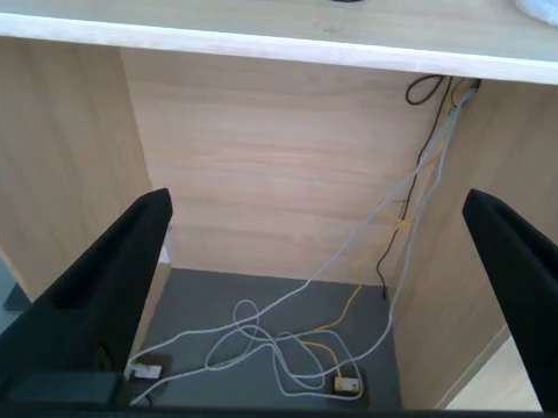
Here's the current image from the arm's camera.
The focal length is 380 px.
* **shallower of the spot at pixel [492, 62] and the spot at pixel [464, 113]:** The spot at pixel [492, 62]
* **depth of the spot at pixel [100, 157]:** 803 mm
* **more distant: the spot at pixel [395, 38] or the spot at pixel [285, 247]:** The spot at pixel [285, 247]
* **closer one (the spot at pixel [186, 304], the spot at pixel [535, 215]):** The spot at pixel [535, 215]
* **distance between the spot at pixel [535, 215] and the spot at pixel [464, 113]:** 336 mm
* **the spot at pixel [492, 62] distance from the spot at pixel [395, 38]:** 76 mm
